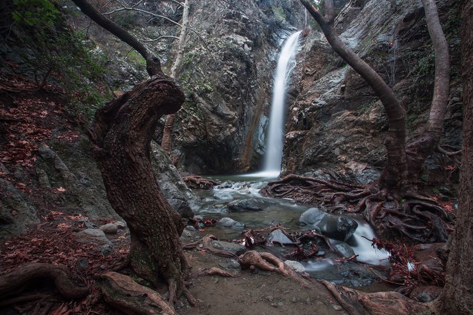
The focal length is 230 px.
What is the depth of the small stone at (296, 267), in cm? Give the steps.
Opposite edges: (285, 260), (305, 271)
True span ≈ 32.9 cm
Span in the image = √((305 - 285)² + (271 - 260)²) = 23 px
Depth = focal length × true span / span in the image = 230 × 32.9 / 23 = 329.0 cm
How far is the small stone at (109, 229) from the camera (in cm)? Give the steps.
Opposite edges: (99, 229), (117, 228)
True span ≈ 29.6 cm
Span in the image = √((117 - 99)² + (229 - 228)²) = 18 px
Depth = focal length × true span / span in the image = 230 × 29.6 / 18 = 378.2 cm
